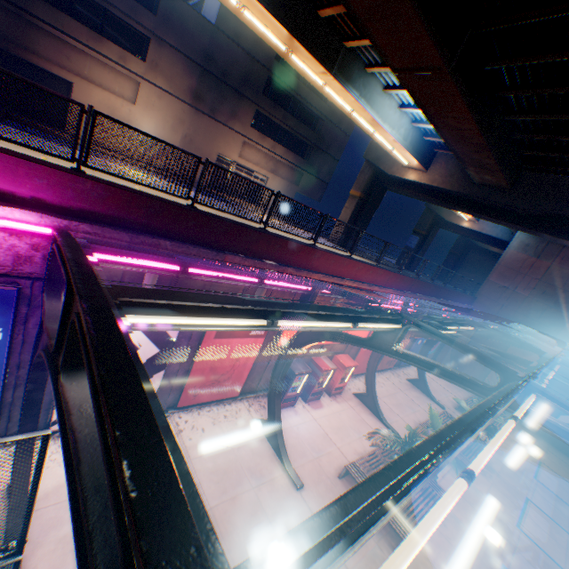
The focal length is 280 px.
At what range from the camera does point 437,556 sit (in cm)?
940

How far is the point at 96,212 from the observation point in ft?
19.9

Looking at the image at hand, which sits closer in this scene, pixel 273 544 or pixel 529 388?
pixel 273 544

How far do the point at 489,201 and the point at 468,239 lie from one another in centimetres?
2995

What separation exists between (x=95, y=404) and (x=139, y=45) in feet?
93.8

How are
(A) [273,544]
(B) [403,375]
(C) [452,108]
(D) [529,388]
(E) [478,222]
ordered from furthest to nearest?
(E) [478,222], (B) [403,375], (C) [452,108], (D) [529,388], (A) [273,544]

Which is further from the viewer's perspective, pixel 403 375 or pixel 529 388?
pixel 403 375

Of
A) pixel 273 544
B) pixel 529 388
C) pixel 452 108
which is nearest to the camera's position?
pixel 273 544

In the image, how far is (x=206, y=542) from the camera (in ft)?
3.63

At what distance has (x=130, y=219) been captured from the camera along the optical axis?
6.51m

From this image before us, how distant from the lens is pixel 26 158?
512cm

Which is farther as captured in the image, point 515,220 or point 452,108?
point 515,220

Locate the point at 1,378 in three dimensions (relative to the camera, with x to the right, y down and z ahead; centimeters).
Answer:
(-638, 211, 641)

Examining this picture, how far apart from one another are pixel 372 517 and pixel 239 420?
10609 millimetres

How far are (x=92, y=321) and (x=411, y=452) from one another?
8.73 ft

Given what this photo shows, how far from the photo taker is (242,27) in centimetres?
2342

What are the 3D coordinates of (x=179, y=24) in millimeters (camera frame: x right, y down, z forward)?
(-7817, -19295, 21109)

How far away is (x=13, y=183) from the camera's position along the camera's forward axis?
514cm

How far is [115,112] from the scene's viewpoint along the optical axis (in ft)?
70.2

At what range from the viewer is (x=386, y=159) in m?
22.8

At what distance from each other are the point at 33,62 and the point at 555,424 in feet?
97.1

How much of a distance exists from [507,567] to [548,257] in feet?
72.3

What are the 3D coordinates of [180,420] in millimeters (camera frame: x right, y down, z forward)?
(-3646, 4804, 10016)
